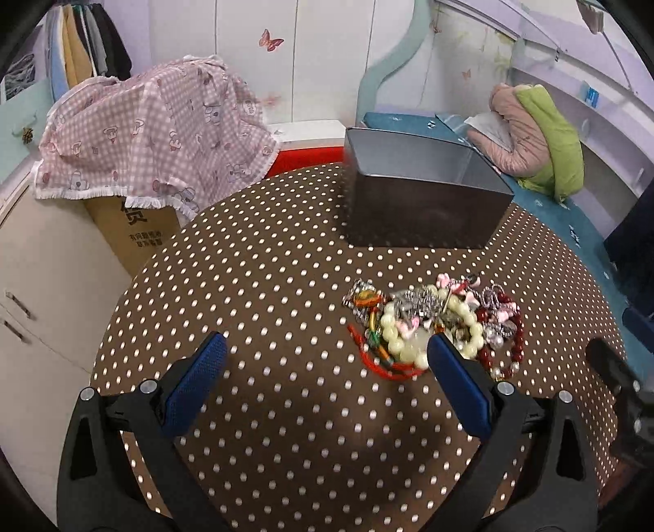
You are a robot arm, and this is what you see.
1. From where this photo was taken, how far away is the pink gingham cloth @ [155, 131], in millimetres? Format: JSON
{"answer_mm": 448}
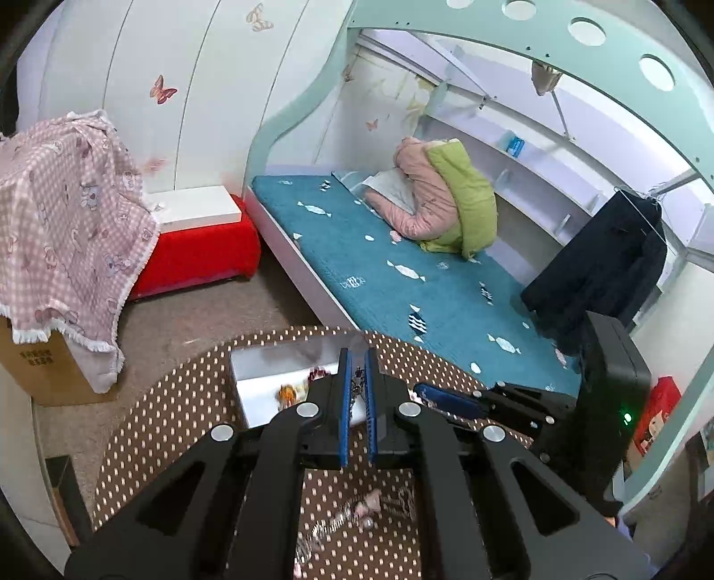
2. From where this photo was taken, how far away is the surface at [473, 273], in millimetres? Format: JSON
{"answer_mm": 1331}
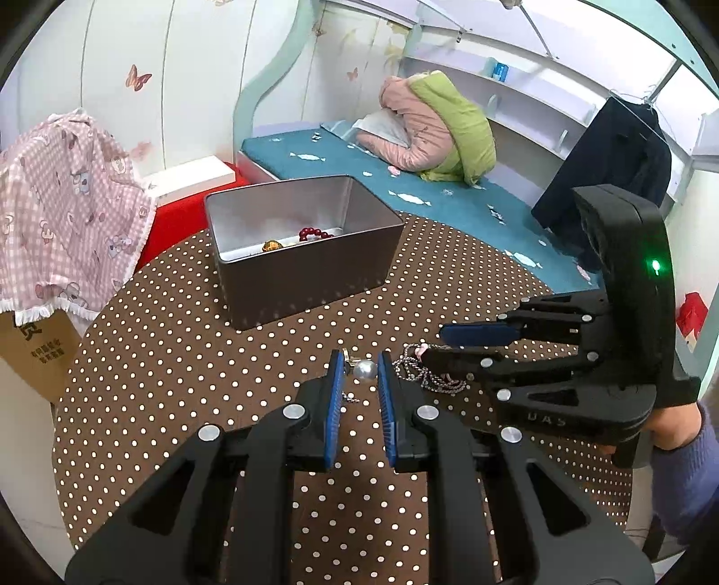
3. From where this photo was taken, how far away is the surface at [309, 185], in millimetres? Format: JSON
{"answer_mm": 243}
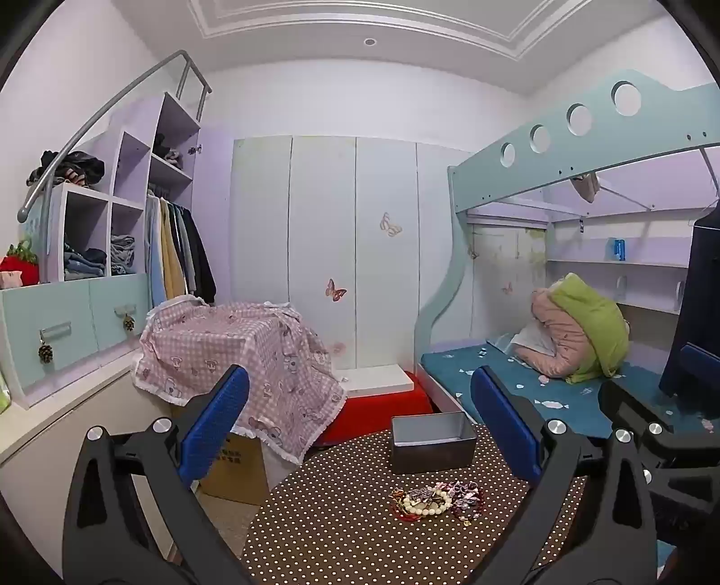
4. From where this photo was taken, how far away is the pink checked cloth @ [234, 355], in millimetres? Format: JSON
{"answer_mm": 842}
